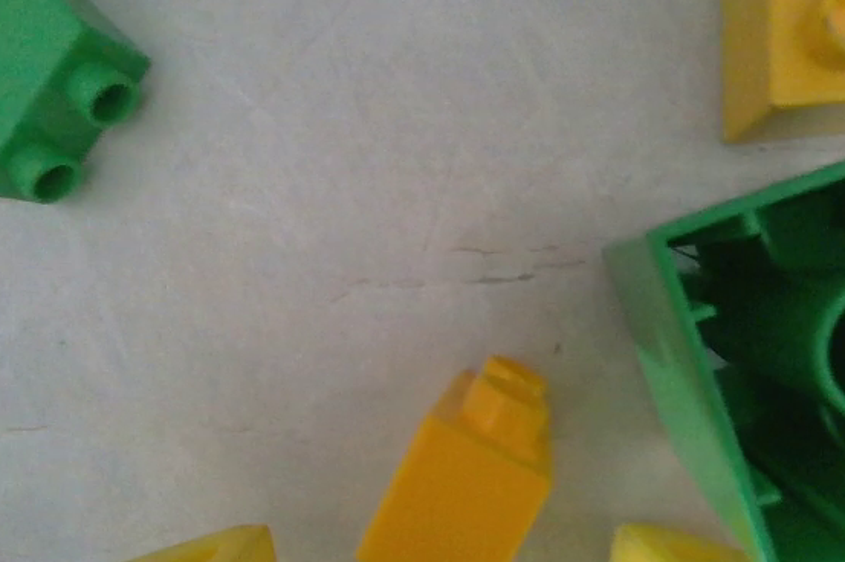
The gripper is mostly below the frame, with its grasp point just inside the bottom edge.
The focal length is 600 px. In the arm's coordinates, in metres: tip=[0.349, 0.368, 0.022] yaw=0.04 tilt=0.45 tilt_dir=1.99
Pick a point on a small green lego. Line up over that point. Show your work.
Small green lego: at (34, 89)
Going straight down, the gripper lands at: (441, 555)
Offset right in the image ≈ -0.056 m
Offset up in the image ≈ 0.070 m
Image right, in the arm's axes = (cos(yaw), sin(yaw)) = (cos(0.04), sin(0.04)) = (0.999, 0.040)
Image up, in the arm's axes = (-sin(yaw), cos(yaw)) = (-0.040, 0.999)
Move = offset right × image right + offset up × image up = -0.056 × (0.999, 0.040) + 0.070 × (-0.040, 0.999) = (-0.059, 0.068) m
New position = tip + move = (0.349, 0.368) + (-0.059, 0.068) = (0.290, 0.436) m
Distance to move = √((-0.059)² + 0.068²) = 0.090 m
Lined up already (within 0.02 m)? 0.090 ≥ 0.02, so no
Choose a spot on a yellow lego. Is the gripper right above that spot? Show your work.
Yellow lego: at (821, 38)
Going straight down, the gripper lands at: (441, 555)
Offset right in the image ≈ 0.046 m
Offset up in the image ≈ 0.067 m
Image right, in the arm's axes = (cos(yaw), sin(yaw)) = (cos(0.04), sin(0.04)) = (0.999, 0.040)
Image up, in the arm's axes = (-sin(yaw), cos(yaw)) = (-0.040, 0.999)
Move = offset right × image right + offset up × image up = 0.046 × (0.999, 0.040) + 0.067 × (-0.040, 0.999) = (0.043, 0.069) m
New position = tip + move = (0.349, 0.368) + (0.043, 0.069) = (0.392, 0.437) m
Distance to move = √(0.043² + 0.069²) = 0.081 m
Lined up (within 0.02 m)? 0.081 ≥ 0.02, so no
